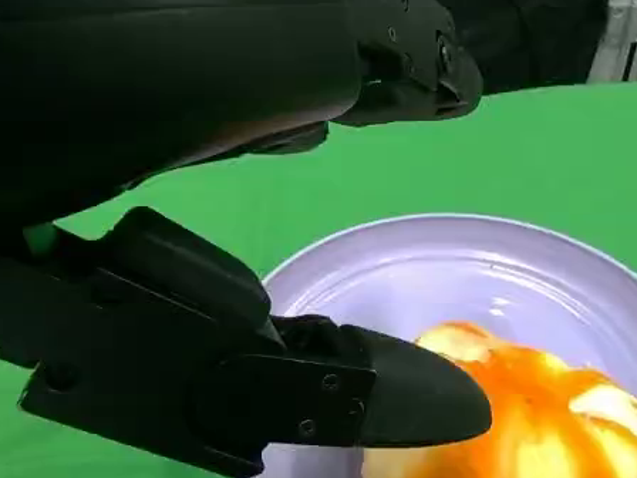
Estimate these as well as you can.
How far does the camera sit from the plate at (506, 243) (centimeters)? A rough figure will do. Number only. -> 29
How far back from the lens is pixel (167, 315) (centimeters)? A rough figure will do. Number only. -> 9
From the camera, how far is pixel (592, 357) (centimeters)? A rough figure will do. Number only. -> 24
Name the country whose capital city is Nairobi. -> Nairobi is the capital city of Kenya.
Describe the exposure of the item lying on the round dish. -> Overexposed in places
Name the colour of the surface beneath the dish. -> The surface beneath the dish is green.
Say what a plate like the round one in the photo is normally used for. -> It is normally used for holding or serving food.
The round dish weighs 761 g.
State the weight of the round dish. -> 761 g
